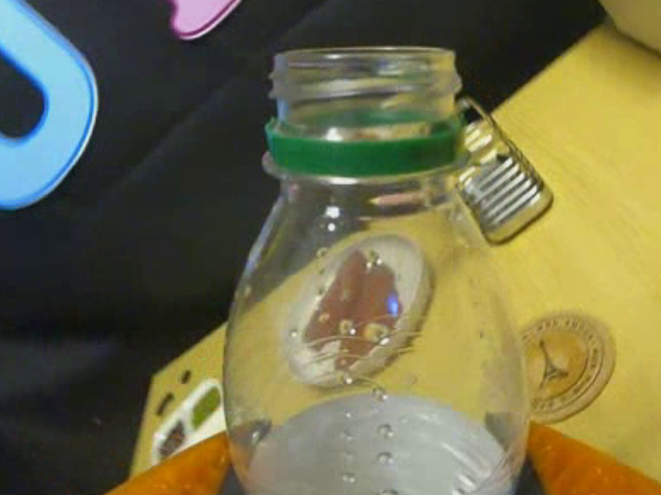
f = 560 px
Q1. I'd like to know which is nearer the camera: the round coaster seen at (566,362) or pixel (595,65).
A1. The round coaster seen at (566,362)

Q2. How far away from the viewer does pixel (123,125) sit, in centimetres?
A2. 68.1 centimetres

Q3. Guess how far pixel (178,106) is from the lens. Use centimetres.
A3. 67.6 centimetres

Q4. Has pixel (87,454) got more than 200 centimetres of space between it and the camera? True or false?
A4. False

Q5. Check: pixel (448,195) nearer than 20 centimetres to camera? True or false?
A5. True

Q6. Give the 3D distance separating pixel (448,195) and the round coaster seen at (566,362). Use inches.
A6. 11.8 inches

